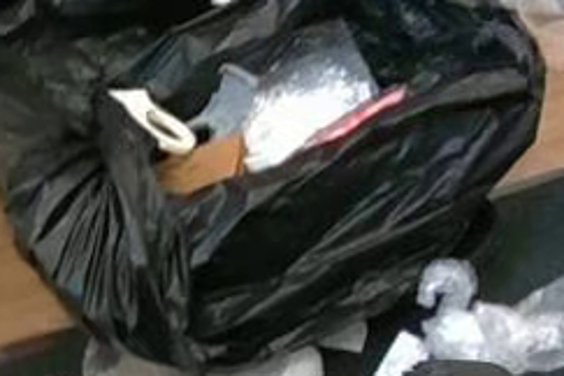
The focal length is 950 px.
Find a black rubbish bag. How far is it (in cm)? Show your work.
Pixel: (244, 270)
Edges: (6, 199), (501, 4)
Apparent size = √((501 − 6)² + (199 − 4)²) = 532 px
True size ≈ 47.8 cm
Depth = focal length × true size / apparent size = 950 × 47.8 / 532 = 85.4 cm
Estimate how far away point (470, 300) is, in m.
0.850
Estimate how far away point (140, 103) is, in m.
0.912
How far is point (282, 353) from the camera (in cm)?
80.1
